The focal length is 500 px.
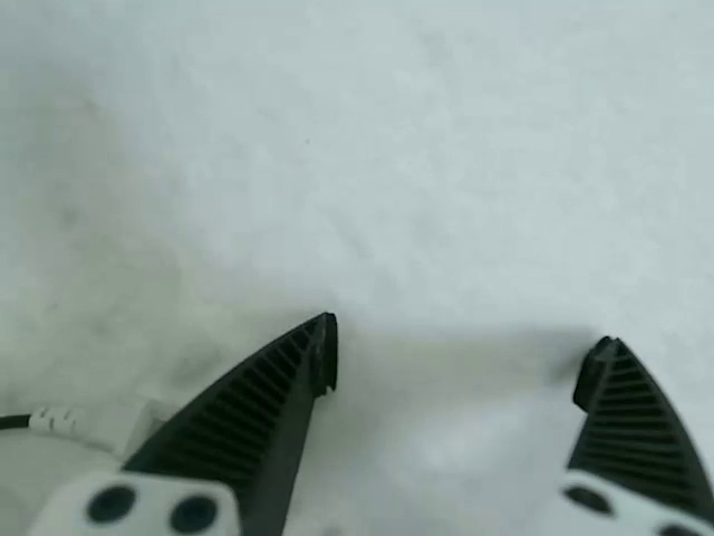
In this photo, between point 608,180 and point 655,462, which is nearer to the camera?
point 655,462

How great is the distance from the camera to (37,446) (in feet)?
0.456

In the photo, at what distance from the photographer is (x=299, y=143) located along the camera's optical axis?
4.70 inches

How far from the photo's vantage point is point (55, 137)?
0.124 metres

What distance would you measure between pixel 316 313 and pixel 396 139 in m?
0.047

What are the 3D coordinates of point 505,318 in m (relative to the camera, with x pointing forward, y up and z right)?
(0.123, -0.012, 0.034)

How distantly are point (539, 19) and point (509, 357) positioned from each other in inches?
3.07

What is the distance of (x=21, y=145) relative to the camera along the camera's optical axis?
0.125 m

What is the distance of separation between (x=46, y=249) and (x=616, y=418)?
137 mm

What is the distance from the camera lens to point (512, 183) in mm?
117

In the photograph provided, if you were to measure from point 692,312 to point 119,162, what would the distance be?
14.2 cm

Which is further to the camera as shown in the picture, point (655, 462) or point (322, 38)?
point (322, 38)

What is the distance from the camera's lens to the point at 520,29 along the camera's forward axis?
11.1 centimetres

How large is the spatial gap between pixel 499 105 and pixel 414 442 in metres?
0.086

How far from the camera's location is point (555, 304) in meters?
0.122

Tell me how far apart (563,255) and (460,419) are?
0.049 m

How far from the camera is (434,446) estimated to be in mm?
131

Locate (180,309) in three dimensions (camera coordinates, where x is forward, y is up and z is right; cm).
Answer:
(12.9, -1.1, -4.7)

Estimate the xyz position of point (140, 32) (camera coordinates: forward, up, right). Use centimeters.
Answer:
(11.8, 5.5, -5.3)

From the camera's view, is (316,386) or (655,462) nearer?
(655,462)

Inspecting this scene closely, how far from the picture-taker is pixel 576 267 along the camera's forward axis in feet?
0.392
